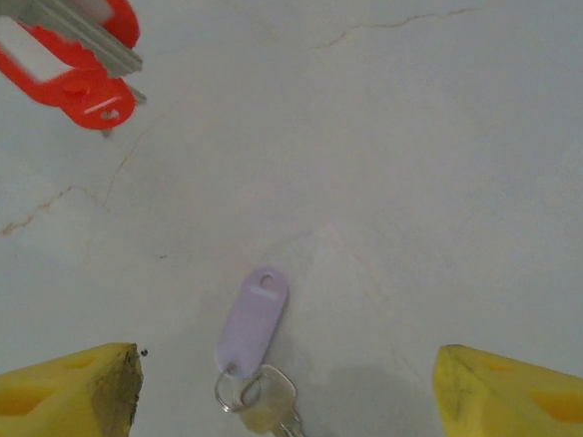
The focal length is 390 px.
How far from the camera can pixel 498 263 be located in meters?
0.169

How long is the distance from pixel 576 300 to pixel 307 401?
11.5 centimetres

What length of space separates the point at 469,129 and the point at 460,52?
0.051 meters

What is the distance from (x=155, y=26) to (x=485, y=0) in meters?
0.206

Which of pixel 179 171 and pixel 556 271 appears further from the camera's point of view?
pixel 179 171

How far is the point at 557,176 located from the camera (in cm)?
18.1

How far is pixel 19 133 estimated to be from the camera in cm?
23.5

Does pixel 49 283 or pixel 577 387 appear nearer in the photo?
pixel 577 387

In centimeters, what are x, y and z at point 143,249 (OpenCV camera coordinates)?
(-7.4, 1.6, 19.2)

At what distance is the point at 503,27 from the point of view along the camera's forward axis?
0.221 metres

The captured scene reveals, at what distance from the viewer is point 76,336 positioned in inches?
7.01

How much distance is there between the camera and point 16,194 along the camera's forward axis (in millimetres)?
216

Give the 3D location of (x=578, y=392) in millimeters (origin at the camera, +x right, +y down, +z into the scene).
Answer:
(51, 31, 70)

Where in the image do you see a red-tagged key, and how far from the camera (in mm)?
(63, 58), 120 mm

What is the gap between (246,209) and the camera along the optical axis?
0.638ft

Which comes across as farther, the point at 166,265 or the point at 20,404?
the point at 166,265

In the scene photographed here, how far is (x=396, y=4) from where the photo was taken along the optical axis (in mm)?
238

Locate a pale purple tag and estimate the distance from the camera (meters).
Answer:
(253, 320), 0.170 meters

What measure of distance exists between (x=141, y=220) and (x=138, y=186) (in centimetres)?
2.1
